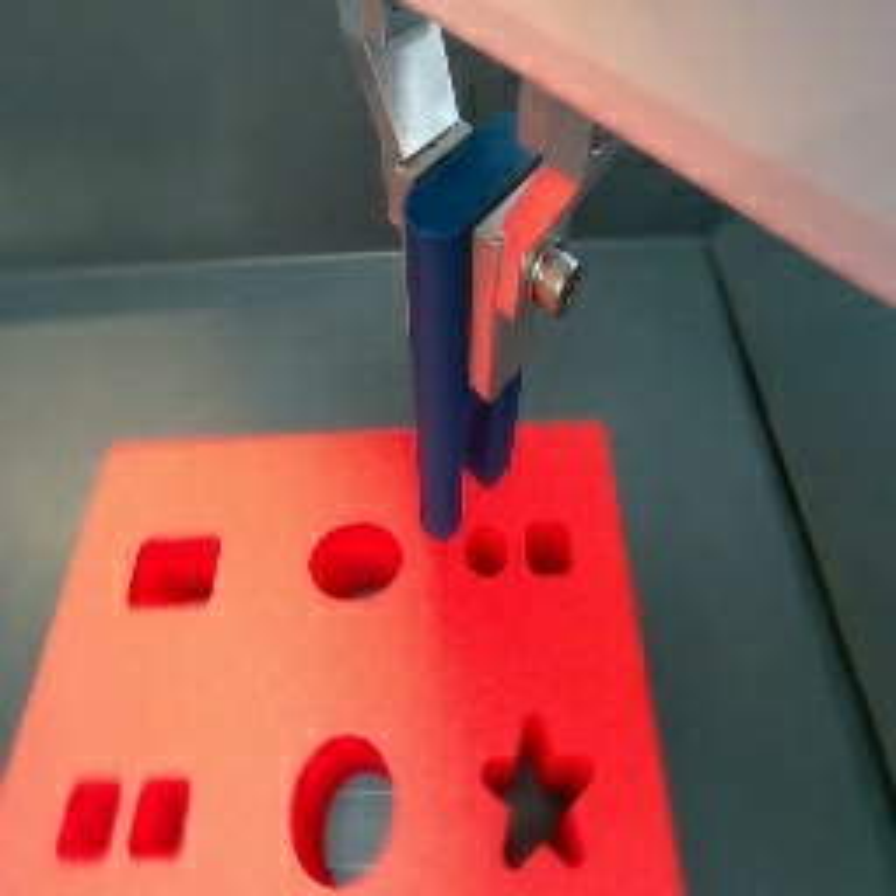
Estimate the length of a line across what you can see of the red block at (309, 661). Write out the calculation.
True size ≈ 22.7 cm
Edges: (43, 661), (642, 661)
Apparent size = 642 - 43 = 599 px
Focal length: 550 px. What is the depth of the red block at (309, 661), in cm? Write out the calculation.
Distance = focal length * true size / apparent size = 550 * 22.7 / 599 = 20.8 cm
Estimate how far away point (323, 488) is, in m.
0.237
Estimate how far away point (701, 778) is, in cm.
22.5
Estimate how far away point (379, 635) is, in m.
0.207
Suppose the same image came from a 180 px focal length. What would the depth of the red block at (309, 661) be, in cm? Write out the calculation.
Distance = focal length * true size / apparent size = 180 * 22.7 / 599 = 6.8 cm
